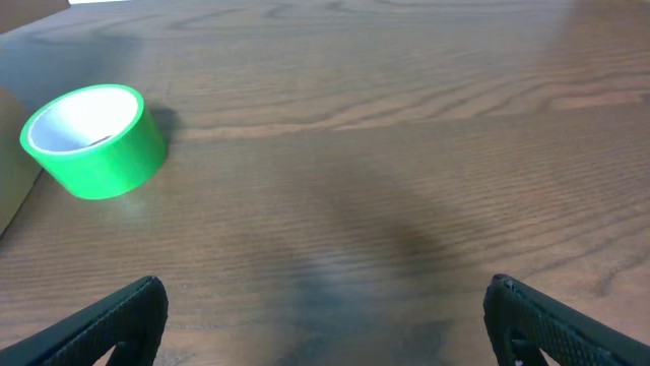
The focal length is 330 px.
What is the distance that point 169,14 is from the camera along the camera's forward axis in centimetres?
47.5

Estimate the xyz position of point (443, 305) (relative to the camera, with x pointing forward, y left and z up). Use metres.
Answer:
(0.210, -0.078, -0.079)

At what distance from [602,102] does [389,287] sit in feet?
1.022

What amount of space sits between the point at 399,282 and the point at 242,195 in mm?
138

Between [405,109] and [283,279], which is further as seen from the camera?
[405,109]

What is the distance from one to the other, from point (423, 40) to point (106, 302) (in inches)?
17.30

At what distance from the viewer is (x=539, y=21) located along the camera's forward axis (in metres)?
0.444

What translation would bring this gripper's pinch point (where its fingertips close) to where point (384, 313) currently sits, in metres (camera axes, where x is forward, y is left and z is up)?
(0.112, -0.040, -0.048)

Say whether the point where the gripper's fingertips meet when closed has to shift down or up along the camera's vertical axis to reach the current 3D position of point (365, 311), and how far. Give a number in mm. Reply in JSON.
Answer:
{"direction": "down", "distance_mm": 47}

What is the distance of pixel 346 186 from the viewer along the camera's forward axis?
271mm

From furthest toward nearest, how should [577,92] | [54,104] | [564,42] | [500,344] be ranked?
[564,42] > [577,92] > [54,104] > [500,344]

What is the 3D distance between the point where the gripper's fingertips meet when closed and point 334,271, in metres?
0.133

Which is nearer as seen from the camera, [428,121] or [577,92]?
[428,121]

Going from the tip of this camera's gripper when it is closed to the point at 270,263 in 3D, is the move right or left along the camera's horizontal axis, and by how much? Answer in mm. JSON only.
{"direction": "left", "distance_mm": 36}

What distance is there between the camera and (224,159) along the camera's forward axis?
0.962 feet

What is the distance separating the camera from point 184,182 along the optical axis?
0.908 ft

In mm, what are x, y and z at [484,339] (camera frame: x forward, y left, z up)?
(197, -98, -95)

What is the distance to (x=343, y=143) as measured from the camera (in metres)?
0.302

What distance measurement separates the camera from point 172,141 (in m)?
0.307

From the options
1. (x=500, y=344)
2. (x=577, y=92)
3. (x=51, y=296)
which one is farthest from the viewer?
(x=577, y=92)

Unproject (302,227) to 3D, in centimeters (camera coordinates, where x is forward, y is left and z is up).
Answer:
(24.8, 1.5, -3.4)

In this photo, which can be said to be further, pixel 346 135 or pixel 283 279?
pixel 346 135

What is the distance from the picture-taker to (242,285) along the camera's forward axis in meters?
0.220

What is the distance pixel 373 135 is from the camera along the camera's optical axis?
1.013 ft

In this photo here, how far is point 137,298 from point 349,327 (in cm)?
14.8

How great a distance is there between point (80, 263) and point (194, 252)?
80 millimetres

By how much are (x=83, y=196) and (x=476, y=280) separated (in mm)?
305
